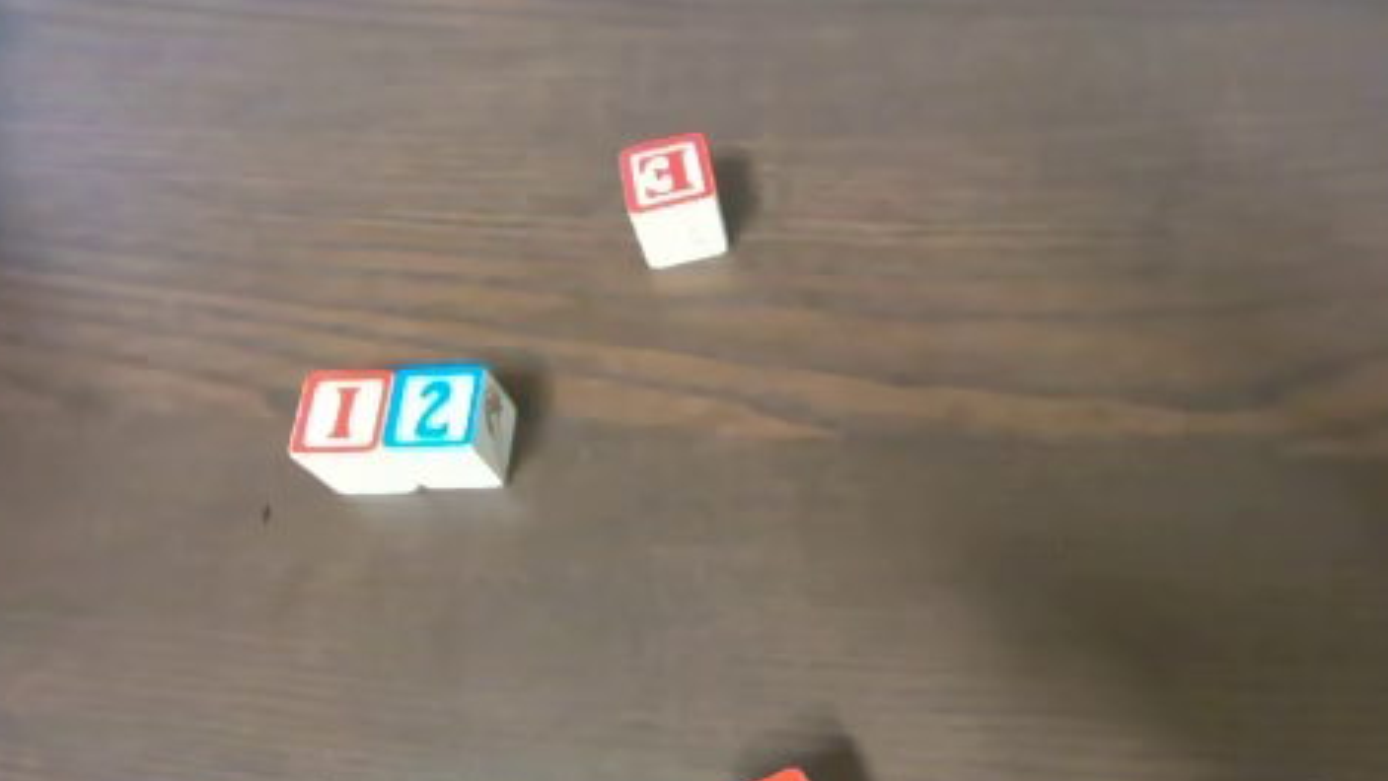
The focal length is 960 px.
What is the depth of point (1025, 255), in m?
0.34
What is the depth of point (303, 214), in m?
0.37
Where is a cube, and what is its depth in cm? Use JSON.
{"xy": [670, 181], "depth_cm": 32.5}
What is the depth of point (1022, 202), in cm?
34.5
